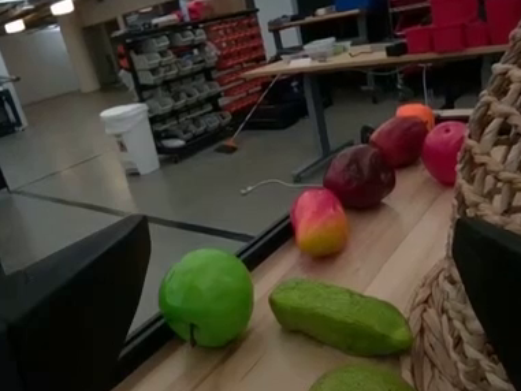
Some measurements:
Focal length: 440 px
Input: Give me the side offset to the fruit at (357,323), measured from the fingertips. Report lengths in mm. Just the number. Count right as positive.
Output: 53
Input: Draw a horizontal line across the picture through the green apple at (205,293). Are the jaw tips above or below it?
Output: above
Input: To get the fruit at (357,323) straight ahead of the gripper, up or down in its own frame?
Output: down
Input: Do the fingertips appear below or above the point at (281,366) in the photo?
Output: above
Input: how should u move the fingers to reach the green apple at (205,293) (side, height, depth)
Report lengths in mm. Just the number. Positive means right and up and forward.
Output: -65, -169, 207
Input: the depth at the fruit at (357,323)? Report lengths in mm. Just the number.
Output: 327
